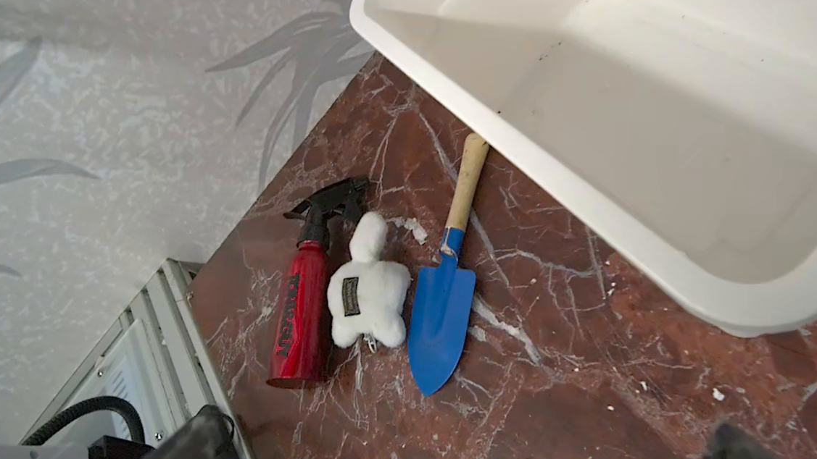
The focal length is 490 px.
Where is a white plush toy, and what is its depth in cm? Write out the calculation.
Position in the image: (366, 290)
Endpoints: (330, 279), (409, 279)
Apparent size = 409 - 330 = 79 px
True size ~ 6.7 cm
Distance = focal length * true size / apparent size = 490 * 6.7 / 79 = 41.6 cm
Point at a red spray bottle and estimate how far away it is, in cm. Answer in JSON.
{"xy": [304, 323], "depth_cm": 42.2}
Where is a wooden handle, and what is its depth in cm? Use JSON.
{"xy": [473, 157], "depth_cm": 44.2}
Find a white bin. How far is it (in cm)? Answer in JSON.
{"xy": [743, 94], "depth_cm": 36.7}
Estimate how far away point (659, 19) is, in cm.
43.1
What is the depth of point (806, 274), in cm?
15.7
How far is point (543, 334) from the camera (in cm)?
36.4
